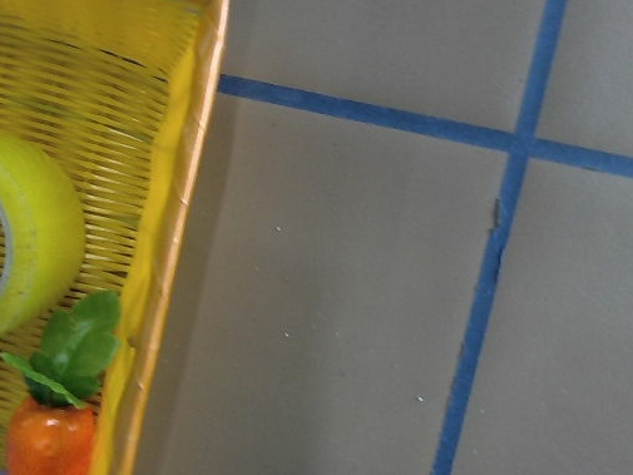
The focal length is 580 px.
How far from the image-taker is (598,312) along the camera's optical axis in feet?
0.989

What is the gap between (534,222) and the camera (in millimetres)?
300

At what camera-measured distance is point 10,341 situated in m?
0.318

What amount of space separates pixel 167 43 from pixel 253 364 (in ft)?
0.565

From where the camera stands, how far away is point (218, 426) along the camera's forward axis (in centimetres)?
32.2

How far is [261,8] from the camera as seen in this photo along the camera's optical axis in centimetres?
30.1

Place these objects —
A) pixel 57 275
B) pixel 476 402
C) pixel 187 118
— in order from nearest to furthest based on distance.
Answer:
pixel 187 118, pixel 57 275, pixel 476 402

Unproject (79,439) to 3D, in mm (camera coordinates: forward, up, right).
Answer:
(289, -101, -119)

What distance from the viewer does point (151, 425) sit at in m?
0.325

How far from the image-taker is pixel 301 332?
1.031 feet

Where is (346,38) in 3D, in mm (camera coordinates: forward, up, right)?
(299, 104, 16)

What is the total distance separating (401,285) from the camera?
30.8 centimetres

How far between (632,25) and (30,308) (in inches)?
12.91

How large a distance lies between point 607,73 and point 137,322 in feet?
0.845

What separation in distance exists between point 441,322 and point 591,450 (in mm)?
101

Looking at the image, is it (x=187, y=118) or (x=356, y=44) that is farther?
(x=356, y=44)

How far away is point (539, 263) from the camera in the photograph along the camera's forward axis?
11.88 inches

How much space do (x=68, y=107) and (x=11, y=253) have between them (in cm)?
8.7

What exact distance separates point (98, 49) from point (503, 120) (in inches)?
8.39

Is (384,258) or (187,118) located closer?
(187,118)

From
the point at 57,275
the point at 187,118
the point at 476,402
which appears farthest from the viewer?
the point at 476,402

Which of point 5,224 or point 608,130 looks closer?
point 5,224

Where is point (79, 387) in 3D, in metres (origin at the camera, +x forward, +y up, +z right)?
(0.292, -0.076, -0.120)
